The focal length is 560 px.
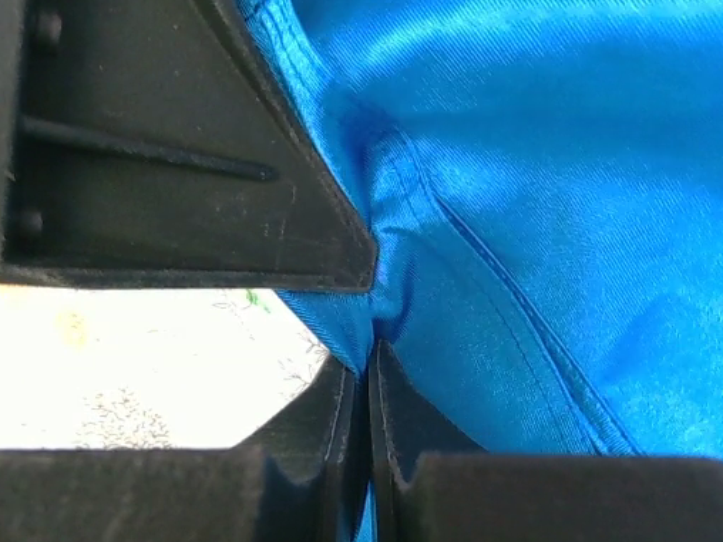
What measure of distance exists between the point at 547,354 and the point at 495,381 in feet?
0.051

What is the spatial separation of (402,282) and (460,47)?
57mm

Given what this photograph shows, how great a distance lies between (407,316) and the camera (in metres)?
0.147

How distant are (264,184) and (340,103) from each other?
26 millimetres

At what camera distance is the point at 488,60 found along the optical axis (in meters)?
0.112

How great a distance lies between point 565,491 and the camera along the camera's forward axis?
0.105ft

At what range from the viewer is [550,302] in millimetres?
133

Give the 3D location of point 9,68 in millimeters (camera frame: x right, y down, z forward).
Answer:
(-47, -27, 76)

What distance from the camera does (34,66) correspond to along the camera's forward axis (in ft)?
0.291

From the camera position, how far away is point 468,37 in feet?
0.365

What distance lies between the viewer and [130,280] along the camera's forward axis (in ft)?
0.308

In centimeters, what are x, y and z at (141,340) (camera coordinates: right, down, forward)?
(-7.7, 2.4, 19.5)

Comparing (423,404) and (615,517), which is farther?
(423,404)

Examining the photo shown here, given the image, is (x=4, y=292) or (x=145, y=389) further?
(x=4, y=292)

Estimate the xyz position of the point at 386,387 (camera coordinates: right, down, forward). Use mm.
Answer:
(5, 22, 106)

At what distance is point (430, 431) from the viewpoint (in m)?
0.085

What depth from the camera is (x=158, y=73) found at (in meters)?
0.098

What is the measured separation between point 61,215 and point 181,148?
23 millimetres

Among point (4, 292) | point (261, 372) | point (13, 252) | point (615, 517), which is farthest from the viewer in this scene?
point (4, 292)

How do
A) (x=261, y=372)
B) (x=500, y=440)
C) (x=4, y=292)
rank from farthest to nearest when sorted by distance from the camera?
1. (x=4, y=292)
2. (x=261, y=372)
3. (x=500, y=440)

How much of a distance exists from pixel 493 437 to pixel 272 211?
8.3 cm

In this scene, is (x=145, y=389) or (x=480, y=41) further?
(x=145, y=389)

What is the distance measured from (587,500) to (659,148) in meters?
0.105
